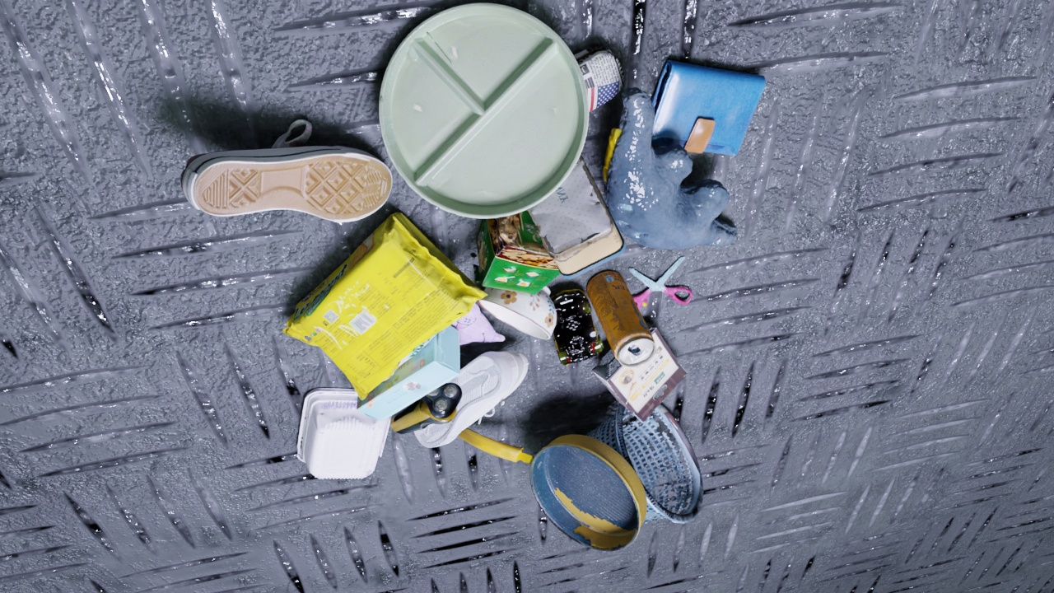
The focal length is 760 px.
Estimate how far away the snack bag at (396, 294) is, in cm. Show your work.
Opposite edges: (329, 357), (440, 250)
Real size across the view ≈ 20.1 cm
Size in pixels = √((440 - 329)² + (357 - 250)²) = 154 px
Distance from the camera = focal length × real size / size in pixels = 760 × 20.1 / 154 = 99.2 cm
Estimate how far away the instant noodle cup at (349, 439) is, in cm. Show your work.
Opposite edges: (298, 433), (388, 433)
Real size across the view ≈ 14.2 cm
Size in pixels = 388 - 298 = 90 px
Distance from the camera = focal length × real size / size in pixels = 760 × 14.2 / 90 = 119.9 cm
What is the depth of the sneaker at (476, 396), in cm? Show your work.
Opposite edges: (419, 444), (524, 355)
Real size across the view ≈ 21.2 cm
Size in pixels = √((524 - 419)² + (444 - 355)²) = 138 px
Distance from the camera = focal length × real size / size in pixels = 760 × 21.2 / 138 = 116.8 cm
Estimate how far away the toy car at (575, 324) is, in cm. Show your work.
Opposite edges: (562, 285), (584, 360)
Real size across the view ≈ 11.8 cm
Size in pixels = √((584 - 562)² + (360 - 285)²) = 78 px
Distance from the camera = focal length × real size / size in pixels = 760 × 11.8 / 78 = 115.0 cm
